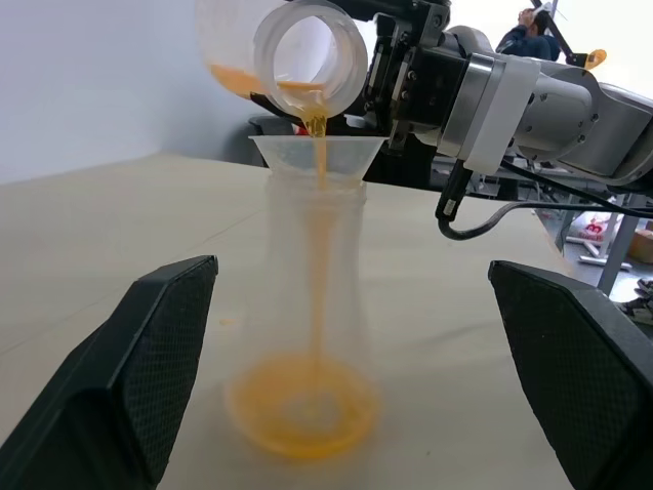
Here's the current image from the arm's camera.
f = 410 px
Looking at this photo, what's the depth of the spot at (567, 440)? (in cm) -> 6.9
Quick one: depth of the spot at (420, 44)? (in cm) -> 18.6
Find the real distance, not the image one, between the spot at (420, 44) and the spot at (619, 341). (in cm) -> 16.5
Say how far the spot at (189, 373) is from the spot at (567, 440). (in cm) -> 7.1
